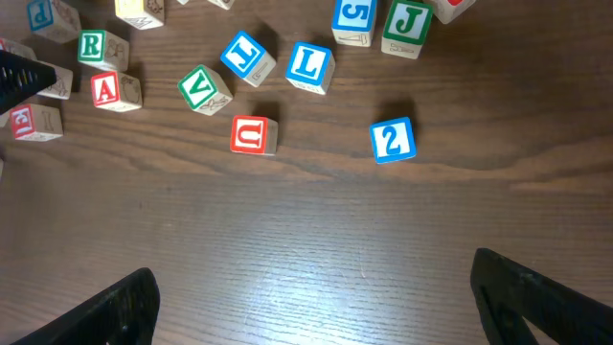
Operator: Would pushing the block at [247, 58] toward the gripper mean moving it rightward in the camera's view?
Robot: yes
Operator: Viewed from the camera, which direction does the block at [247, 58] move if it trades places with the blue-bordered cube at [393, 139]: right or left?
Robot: right
